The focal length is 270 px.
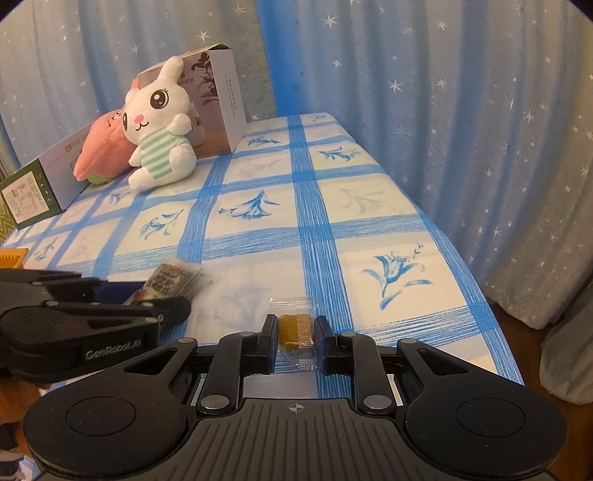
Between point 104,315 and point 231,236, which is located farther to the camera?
point 231,236

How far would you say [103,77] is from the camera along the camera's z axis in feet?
1.79

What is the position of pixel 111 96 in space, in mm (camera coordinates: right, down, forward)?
(-557, -482, 592)

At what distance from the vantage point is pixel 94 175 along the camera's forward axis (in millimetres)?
403

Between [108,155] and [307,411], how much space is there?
0.54 meters

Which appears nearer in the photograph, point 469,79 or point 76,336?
point 76,336

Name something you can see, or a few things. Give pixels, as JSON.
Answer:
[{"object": "small clear-wrapped brown snack", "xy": [295, 328]}]

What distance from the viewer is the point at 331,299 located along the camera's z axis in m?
0.20

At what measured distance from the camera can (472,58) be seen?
0.37m

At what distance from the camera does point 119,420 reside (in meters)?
0.04

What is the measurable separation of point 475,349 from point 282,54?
2.092 feet

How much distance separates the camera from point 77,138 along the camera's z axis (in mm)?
426

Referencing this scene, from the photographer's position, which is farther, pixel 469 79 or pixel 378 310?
pixel 469 79

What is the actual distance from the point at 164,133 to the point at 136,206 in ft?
0.36

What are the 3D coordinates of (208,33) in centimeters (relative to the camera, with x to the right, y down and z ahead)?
(-18.1, -46.2, 41.3)

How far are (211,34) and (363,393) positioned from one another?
2.088ft

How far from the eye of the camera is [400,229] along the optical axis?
9.35 inches

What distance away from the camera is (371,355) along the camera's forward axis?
80 mm
